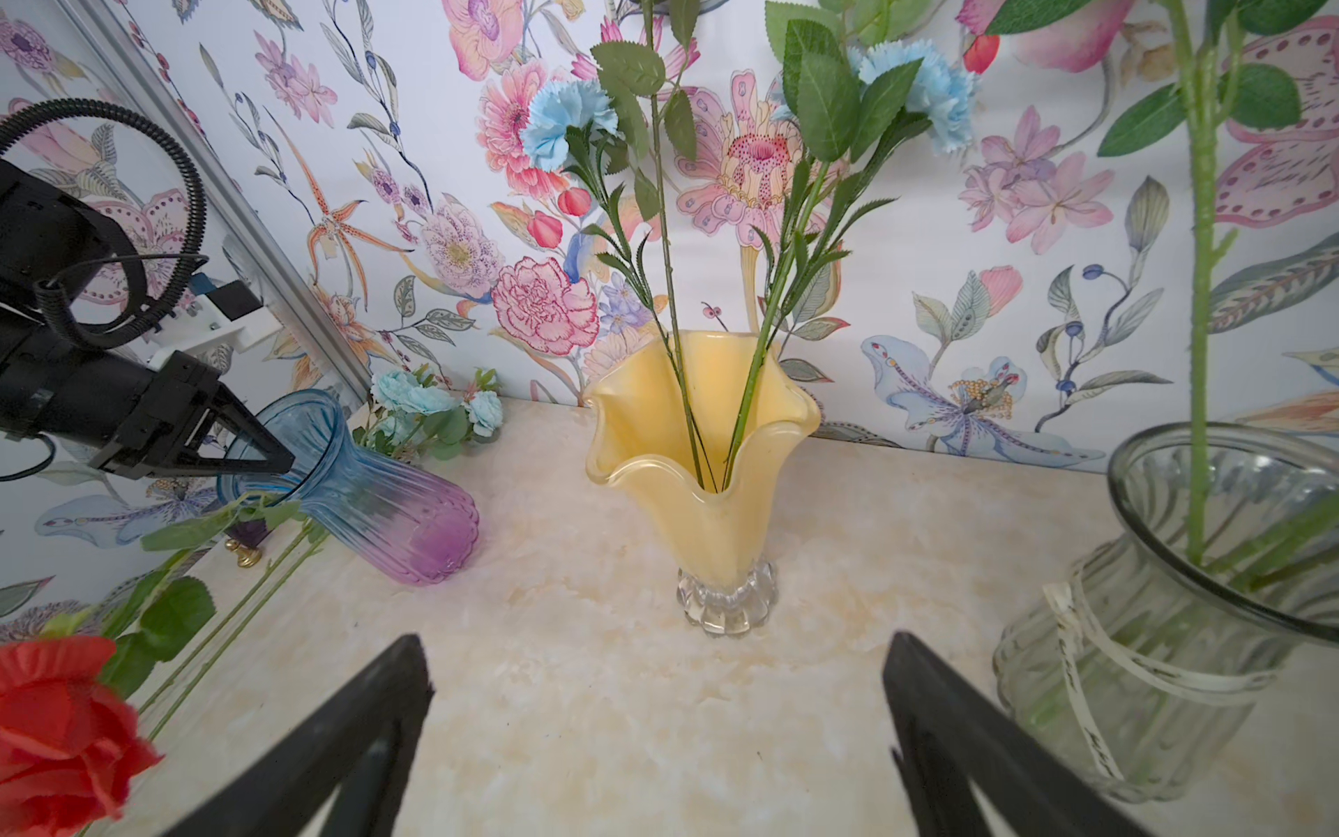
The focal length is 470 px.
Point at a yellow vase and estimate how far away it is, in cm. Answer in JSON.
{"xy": [653, 441], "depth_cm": 34.9}
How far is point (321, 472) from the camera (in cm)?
37.0
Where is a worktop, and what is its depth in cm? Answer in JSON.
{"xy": [579, 696], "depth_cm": 40.0}
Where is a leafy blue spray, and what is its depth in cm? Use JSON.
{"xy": [410, 395], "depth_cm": 61.6}
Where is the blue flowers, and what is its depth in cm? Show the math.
Pixel: (558, 126)
Edges: (523, 144), (607, 96)
Size in pixels = sqrt((607 - 523)**2 + (144 - 96)**2) = 97 px
Physical size ~ 6.3 cm
Depth = focal length * physical size / size in pixels = 470 * 6.3 / 97 = 30.5 cm
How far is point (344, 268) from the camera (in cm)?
67.2
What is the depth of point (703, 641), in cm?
41.1
